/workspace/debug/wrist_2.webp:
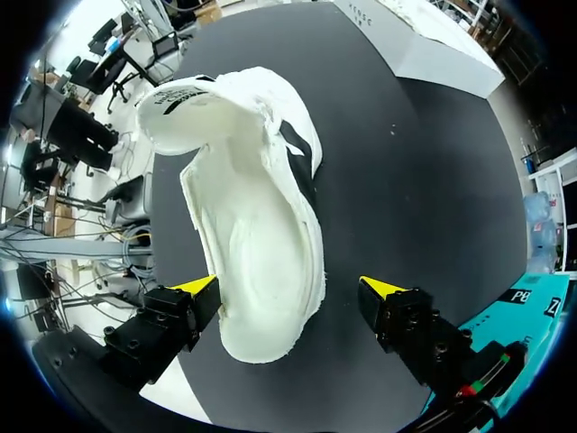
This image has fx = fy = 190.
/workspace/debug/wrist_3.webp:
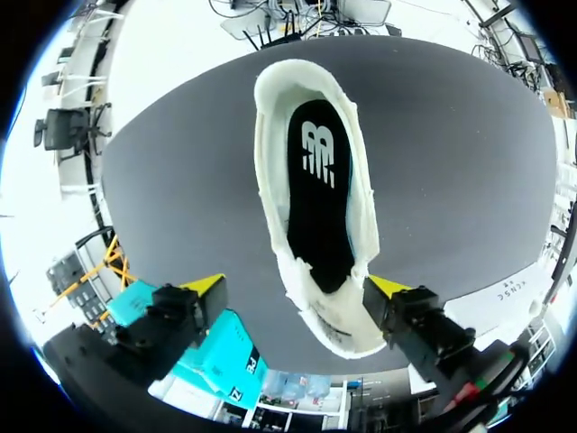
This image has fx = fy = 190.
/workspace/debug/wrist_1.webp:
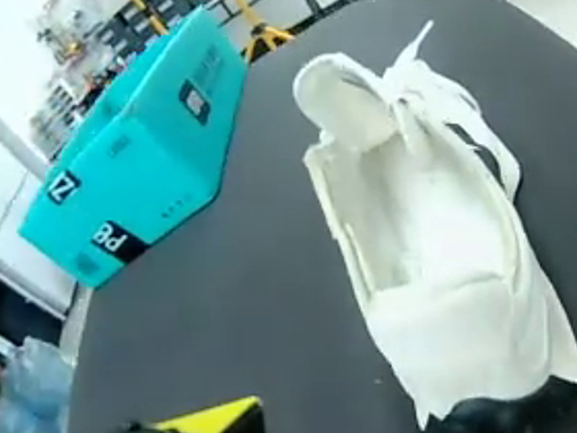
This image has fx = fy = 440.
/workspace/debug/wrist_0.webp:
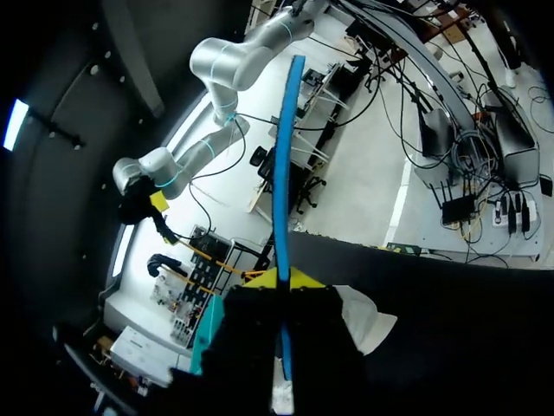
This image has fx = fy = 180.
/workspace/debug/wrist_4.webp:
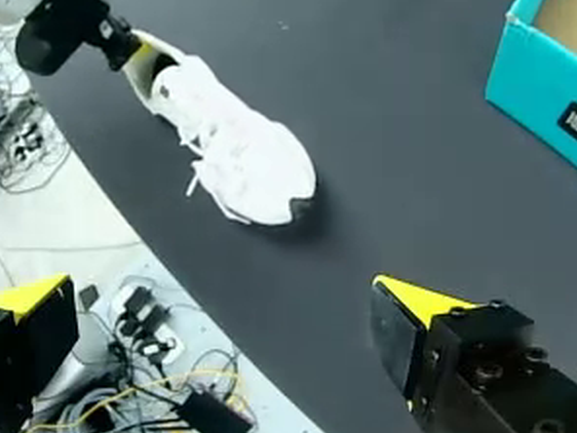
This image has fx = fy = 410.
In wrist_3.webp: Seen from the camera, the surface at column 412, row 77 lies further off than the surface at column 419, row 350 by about 101 mm.
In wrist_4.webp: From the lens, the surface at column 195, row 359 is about 1142 mm away.
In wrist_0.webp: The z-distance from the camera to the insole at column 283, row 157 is 84 mm.
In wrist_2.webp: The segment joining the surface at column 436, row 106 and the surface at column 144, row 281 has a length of 1181 mm.
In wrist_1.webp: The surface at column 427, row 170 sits 196 mm from the camera.
